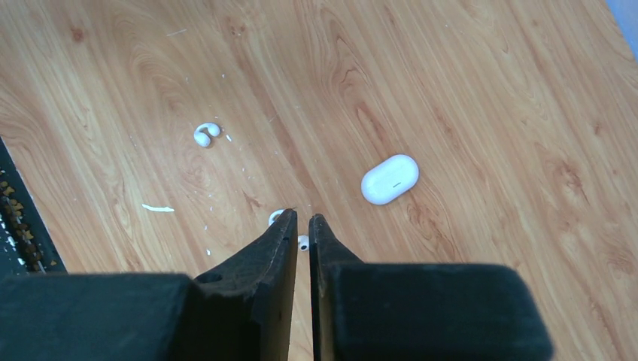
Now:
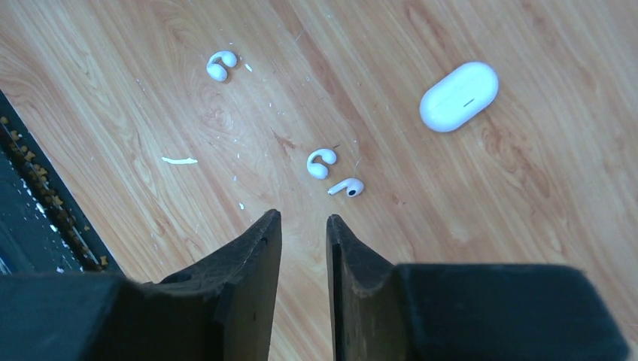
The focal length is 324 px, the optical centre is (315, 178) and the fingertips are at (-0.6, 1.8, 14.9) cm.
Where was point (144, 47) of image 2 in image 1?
[142, 111]
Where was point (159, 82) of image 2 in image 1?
[150, 140]
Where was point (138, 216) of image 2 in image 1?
[111, 254]
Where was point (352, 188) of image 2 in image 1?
[304, 243]
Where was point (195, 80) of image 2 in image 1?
[182, 142]
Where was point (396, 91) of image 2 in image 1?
[345, 169]
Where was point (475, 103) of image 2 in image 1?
[401, 185]
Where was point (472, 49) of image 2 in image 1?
[401, 144]
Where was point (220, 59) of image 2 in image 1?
[206, 129]
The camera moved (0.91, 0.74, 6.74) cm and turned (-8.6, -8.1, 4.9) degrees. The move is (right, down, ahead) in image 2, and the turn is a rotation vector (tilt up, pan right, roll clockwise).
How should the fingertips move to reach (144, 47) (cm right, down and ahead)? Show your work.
In image 1: (142, 111)
Lens distortion: small
Corrected for the turn = (142, 111) rotated by (8.6, 8.1, -4.9) degrees = (185, 77)
Parallax in x = 185 − 144 = 41 px
Pixels from centre = 185 − 315 = -130 px
Depth = (focal length × move right − pixels from centre × move ahead) ÷ parallax = (324 × 0.91 − (-130) × 6.74) ÷ 41 = (294.84 − (-876.2)) ÷ 41 = 1171.04 ÷ 41 = 28.6 cm
Right of the camera ≈ -15.3 cm
Down from the camera ≈ -11.7 cm
From the fingertips = (right, down, depth) − fingertips = (-15.3, -11.7, 28.6) − (-0.6, 1.8, 14.9) = (-14.7, -13.5, 13.7) cm
Would closing now pinch that exact spot? no
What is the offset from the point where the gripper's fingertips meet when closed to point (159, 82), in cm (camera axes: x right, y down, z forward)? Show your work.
In image 1: (150, 140)
Lens distortion: small
Corrected for the turn = (150, 140) rotated by (8.6, 8.1, -4.9) degrees = (196, 105)
Parallax in x = 196 − 159 = 37 px
Pixels from centre = 196 − 315 = -119 px
Depth = (focal length × move right − pixels from centre × move ahead) ÷ parallax = (324 × 0.91 − (-119) × 6.74) ÷ 37 = (294.84 − (-802.06)) ÷ 37 = 1096.9 ÷ 37 = 29.6 cm
Right of the camera = (x − centre x) × depth ÷ focal length = (159 − 315) × 29.6 ÷ 324 = -14.3 cm
Down from the camera = (y − centre y) × depth ÷ focal length = (82 − 178) × 29.6 ÷ 324 = -8.8 cm
From the fingertips = (right, down, depth) − fingertips = (-14.3, -8.8, 29.6) − (-0.6, 1.8, 14.9) = (-13.7, -10.6, 14.7) cm
Would closing now pinch that exact spot? no
